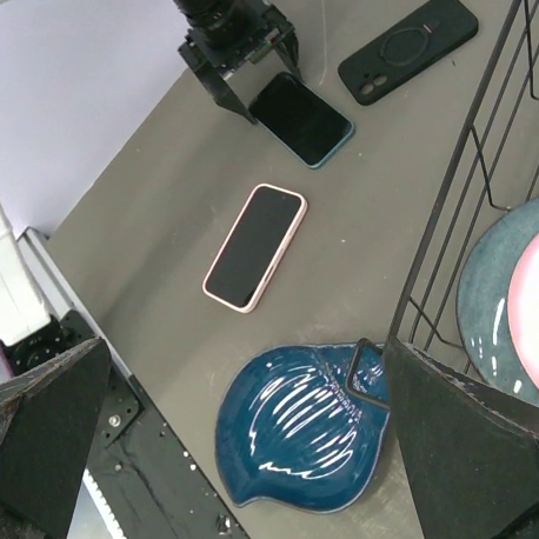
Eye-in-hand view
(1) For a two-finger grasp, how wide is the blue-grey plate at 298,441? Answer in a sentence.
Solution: I'd estimate 16.4 centimetres.
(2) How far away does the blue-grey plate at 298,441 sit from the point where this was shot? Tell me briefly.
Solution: 42.7 centimetres or so.
